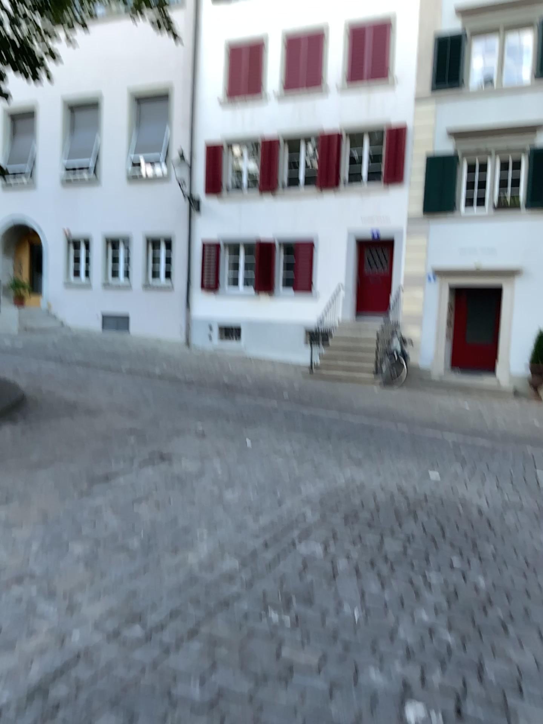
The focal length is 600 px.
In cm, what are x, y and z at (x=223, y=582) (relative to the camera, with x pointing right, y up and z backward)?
(-24, -115, -304)

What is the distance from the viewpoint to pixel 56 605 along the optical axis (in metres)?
2.63

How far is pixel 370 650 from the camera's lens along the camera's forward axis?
2.54 m

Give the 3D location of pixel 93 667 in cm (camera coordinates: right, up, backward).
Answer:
(-65, -115, -220)

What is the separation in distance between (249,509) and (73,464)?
150cm

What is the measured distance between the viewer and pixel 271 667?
91.3 inches

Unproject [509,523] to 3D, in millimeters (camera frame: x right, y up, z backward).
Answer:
(1806, -1280, -4562)

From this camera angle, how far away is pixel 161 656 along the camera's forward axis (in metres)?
2.31

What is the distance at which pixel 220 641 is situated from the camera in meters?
2.46

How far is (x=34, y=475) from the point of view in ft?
14.4

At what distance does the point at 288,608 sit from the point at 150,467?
2.40m

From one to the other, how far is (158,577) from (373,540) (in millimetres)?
1531

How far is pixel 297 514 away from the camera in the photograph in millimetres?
4273

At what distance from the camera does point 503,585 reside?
11.1 ft

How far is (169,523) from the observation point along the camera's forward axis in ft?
12.5

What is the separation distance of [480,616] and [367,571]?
65 centimetres
